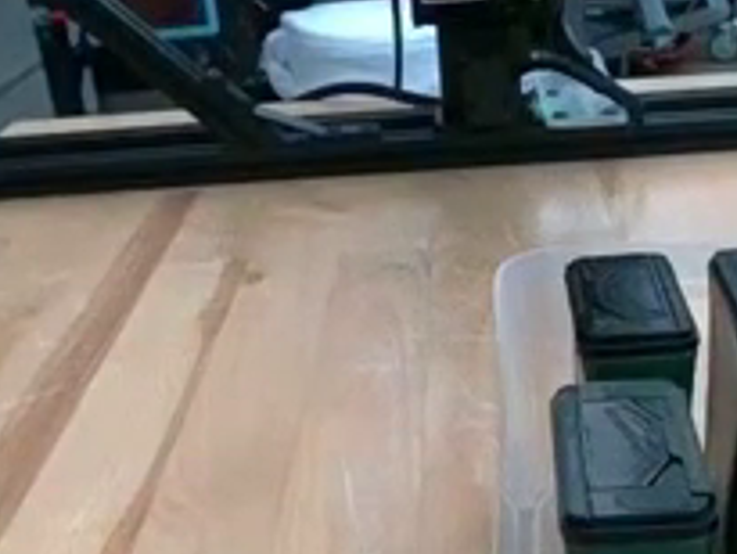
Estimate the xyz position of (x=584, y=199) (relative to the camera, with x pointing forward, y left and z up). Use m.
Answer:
(0.648, -0.120, 0.042)

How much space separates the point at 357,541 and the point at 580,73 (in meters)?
0.434

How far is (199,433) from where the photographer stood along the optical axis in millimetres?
445

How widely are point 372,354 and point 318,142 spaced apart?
0.844 feet

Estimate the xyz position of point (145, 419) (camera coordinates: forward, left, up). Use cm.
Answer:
(45.8, 8.6, -5.6)

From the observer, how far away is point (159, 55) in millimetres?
713

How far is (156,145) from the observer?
0.768 metres

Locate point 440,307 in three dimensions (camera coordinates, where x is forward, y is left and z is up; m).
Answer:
(0.531, -0.034, -0.015)

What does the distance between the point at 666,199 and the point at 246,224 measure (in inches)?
9.13

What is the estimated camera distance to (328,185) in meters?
0.715

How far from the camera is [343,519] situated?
380 millimetres

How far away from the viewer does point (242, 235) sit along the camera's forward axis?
0.641m

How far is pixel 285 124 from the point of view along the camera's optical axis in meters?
0.738

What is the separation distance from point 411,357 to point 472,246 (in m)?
0.127

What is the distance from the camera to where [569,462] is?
241 millimetres

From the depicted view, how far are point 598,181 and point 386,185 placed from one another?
126 mm

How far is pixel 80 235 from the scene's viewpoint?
0.670 meters
